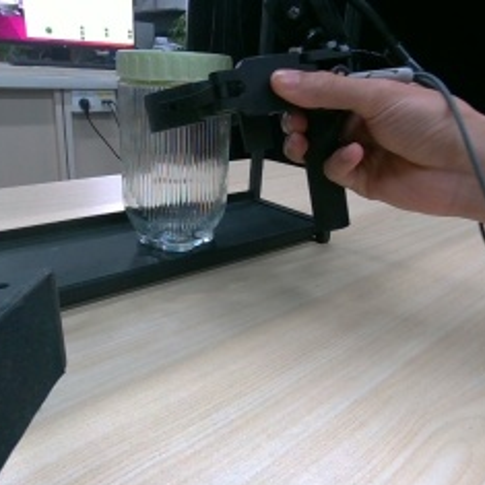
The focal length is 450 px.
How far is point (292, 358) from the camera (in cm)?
24.7
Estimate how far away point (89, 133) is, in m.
1.75
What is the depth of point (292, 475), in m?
0.17
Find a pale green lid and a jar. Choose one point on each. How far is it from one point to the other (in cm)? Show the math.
Pale green lid: at (145, 67), depth: about 27.8 cm
Jar: at (176, 159), depth: about 29.8 cm
Offset in the image plane: about 5.6 cm
Depth offset = 29.8 - 27.8 = 2.0 cm
Straight-line distance = sqrt(offset in the image plane^2 + depth offset^2) = sqrt(5.6^2 + 2.0^2) = 5.9 cm
